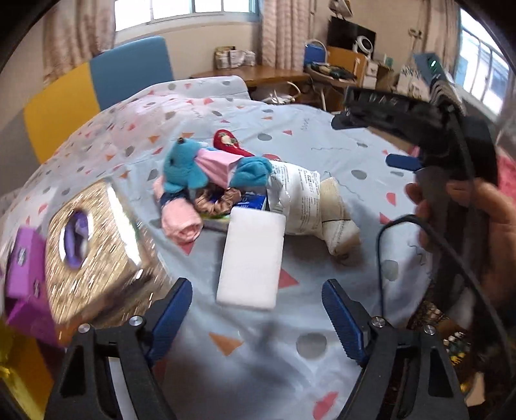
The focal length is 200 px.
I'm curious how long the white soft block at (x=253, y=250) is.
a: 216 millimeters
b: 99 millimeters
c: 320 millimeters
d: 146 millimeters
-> b
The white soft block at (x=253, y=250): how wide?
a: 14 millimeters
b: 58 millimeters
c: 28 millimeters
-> b
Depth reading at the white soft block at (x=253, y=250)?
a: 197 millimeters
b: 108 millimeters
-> a
